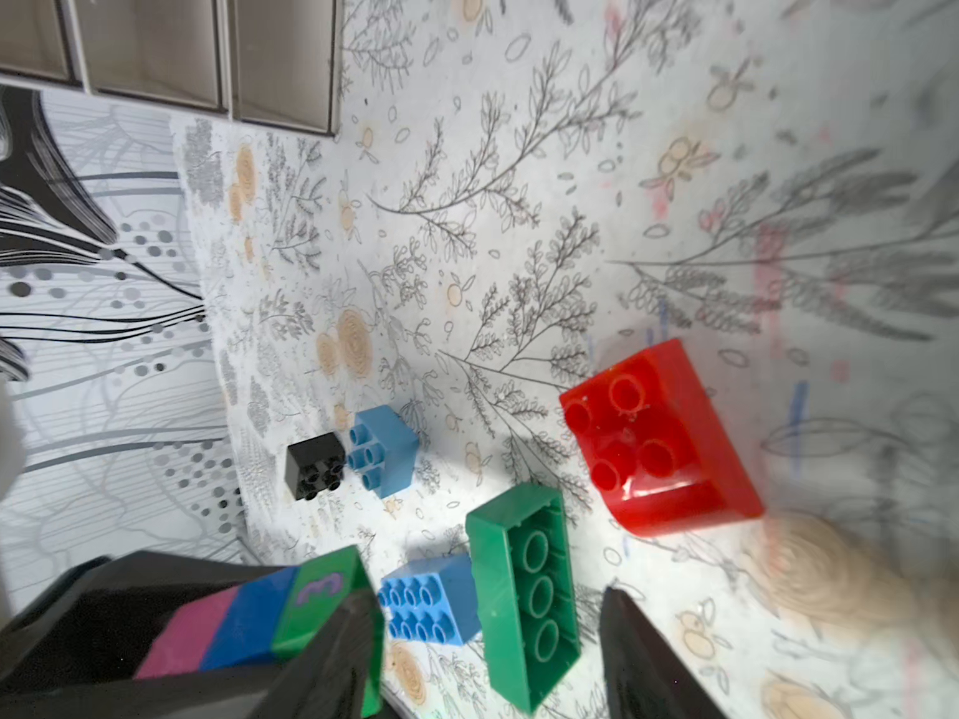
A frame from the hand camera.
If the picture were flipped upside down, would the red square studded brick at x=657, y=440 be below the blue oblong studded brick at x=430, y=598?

Yes

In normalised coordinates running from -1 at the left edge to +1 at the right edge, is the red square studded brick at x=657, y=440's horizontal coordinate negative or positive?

Positive

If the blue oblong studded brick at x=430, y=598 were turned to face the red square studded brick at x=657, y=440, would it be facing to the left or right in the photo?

Right

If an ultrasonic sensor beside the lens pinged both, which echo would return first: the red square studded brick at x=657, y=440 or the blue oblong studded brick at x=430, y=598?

The red square studded brick

